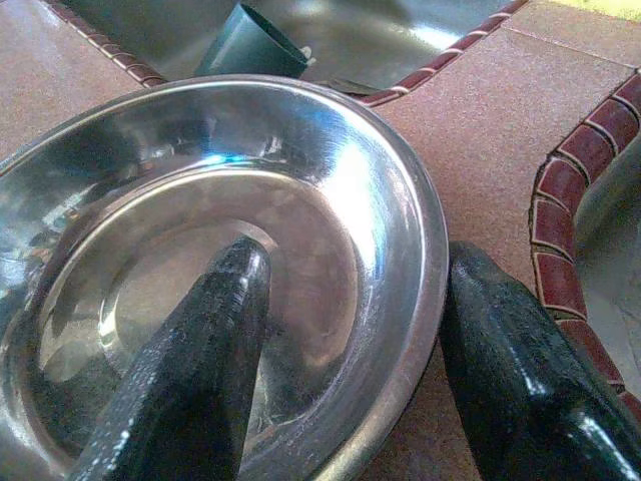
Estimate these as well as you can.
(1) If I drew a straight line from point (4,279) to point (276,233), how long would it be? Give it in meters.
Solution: 0.094
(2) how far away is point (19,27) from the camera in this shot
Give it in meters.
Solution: 0.275
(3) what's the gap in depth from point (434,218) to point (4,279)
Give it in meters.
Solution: 0.042
